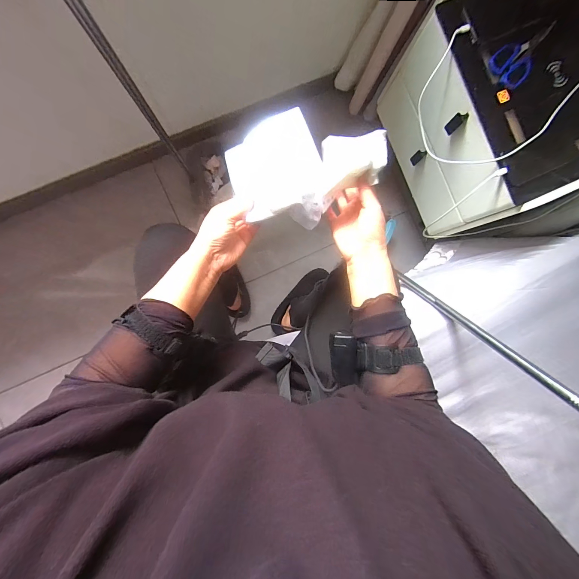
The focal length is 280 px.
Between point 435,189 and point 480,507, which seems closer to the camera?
point 480,507

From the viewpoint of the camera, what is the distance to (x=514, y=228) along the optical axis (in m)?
0.76

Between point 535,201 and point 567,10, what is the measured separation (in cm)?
35.4

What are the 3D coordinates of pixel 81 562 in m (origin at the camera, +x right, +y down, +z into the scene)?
(-0.105, 0.137, 0.143)

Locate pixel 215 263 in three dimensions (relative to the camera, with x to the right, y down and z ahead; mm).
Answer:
(-104, -36, 398)

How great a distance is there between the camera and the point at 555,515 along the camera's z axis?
0.63 metres

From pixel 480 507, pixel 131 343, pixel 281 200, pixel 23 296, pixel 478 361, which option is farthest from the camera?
pixel 23 296

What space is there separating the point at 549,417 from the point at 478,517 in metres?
0.63

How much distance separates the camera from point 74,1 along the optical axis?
0.33 m

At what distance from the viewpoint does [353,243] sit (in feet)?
1.33

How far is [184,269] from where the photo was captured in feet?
1.25

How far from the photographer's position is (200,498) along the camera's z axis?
0.18 m

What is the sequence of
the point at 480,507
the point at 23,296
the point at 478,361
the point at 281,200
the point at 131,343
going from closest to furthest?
the point at 480,507 → the point at 131,343 → the point at 281,200 → the point at 478,361 → the point at 23,296

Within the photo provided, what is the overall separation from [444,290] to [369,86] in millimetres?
606

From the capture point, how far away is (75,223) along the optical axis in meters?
0.96

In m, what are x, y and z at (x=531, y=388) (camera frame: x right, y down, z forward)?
(0.516, 0.211, 0.605)

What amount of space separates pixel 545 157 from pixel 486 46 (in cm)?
27.9

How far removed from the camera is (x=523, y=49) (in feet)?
1.80

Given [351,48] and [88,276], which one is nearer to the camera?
[351,48]

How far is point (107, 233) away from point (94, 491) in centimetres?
104.7

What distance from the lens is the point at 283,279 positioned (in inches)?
38.44

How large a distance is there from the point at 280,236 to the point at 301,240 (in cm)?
7.2

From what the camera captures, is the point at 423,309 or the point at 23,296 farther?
the point at 23,296
